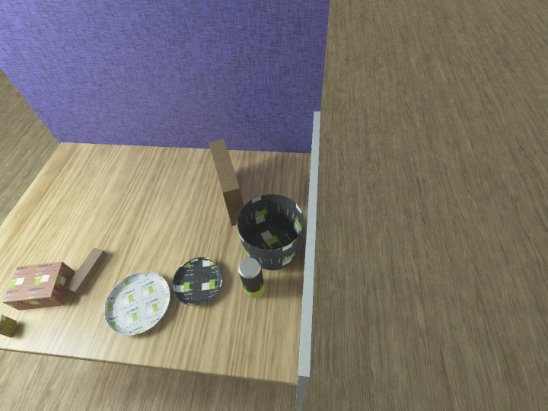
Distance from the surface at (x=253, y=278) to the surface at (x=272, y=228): 23.9 cm
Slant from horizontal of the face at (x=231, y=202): 90°
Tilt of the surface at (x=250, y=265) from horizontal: 0°
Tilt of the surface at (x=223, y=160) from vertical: 90°
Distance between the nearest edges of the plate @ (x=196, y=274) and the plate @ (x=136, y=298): 0.7 cm
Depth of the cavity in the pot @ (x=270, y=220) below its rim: 13.7 cm
